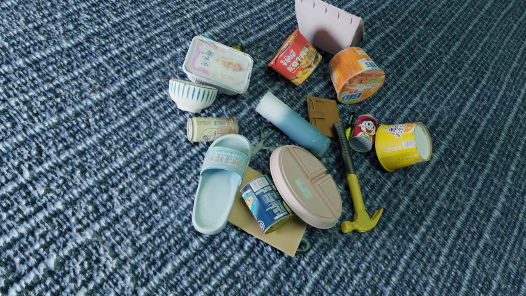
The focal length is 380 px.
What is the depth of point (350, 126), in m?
1.101
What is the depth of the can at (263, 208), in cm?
83.3
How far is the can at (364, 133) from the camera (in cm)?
108.1
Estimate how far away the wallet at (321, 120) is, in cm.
107.8
